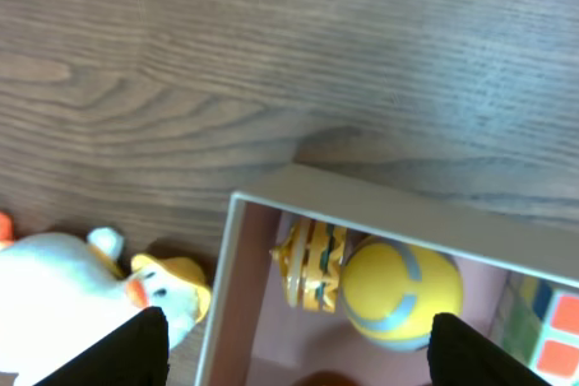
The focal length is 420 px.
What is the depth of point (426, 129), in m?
0.22
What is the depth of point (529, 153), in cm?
21.4
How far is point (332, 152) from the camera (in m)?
0.23
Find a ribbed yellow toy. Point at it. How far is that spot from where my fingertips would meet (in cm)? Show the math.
Where the fingertips would meet: pixel (297, 327), depth: about 9.5 cm
Ribbed yellow toy: pixel (399, 283), depth: about 18.2 cm
Forward = object depth - fingertip depth = 18.2 - 9.5 = 8.7 cm
Right of the fingertips: about 4.4 cm
Down from the fingertips: about 1.1 cm
Distance = sqrt(forward^2 + right^2 + down^2) = sqrt(8.7^2 + 4.4^2 + 1.1^2) = 9.8 cm
